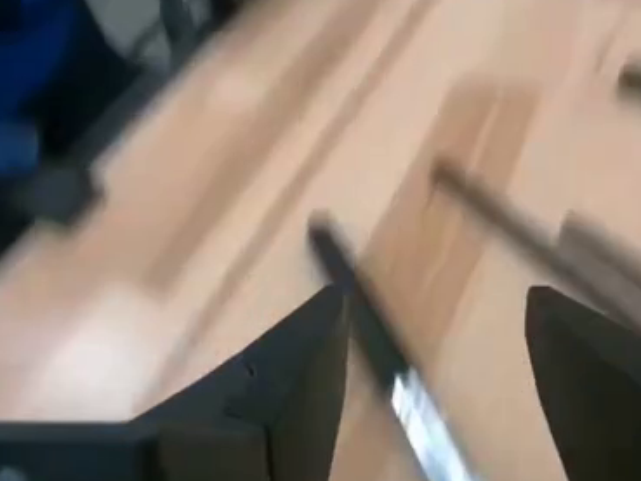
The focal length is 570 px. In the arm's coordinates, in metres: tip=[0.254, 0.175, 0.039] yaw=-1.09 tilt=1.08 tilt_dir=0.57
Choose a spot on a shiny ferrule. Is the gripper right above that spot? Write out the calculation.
Shiny ferrule: pixel (431, 440)
Going straight down, the gripper lands at: (458, 414)
Offset right in the picture ≈ -0.007 m
Offset up in the picture ≈ -0.007 m
Picture right, in the arm's axes = (cos(yaw), sin(yaw)) = (cos(-1.09), sin(-1.09)) = (0.462, -0.887)
Picture up, in the arm's axes = (-sin(yaw), cos(yaw)) = (0.887, 0.462)
Move = offset right × picture right + offset up × picture up = -0.007 × (0.462, -0.887) + (-0.007) × (0.887, 0.462) = (-0.009, 0.003) m
Target = tip + move = (0.254, 0.175) + (-0.009, 0.003) = (0.245, 0.178) m
Distance to move = √((-0.009)² + 0.003²) = 0.009 m
Lined up (within 0.02 m)? 0.009 < 0.02, so yes
